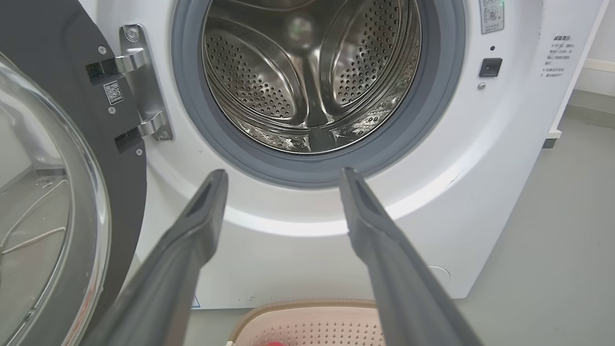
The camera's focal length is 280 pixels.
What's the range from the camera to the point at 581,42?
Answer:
31.5 cm
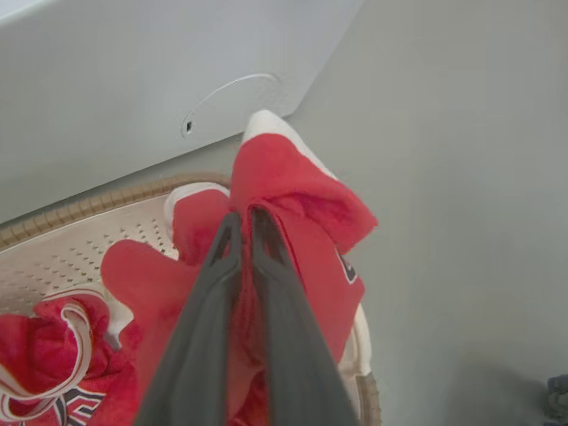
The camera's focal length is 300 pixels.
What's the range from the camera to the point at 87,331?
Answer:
22.2 cm
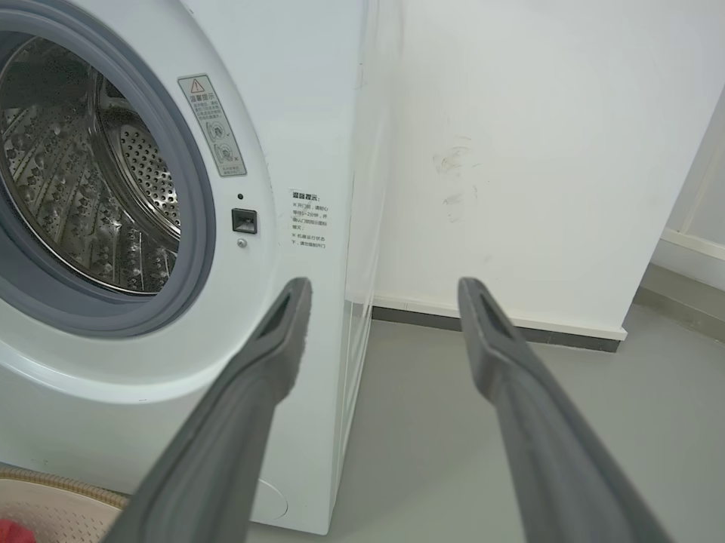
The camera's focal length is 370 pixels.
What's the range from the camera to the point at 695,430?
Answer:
75.3 cm
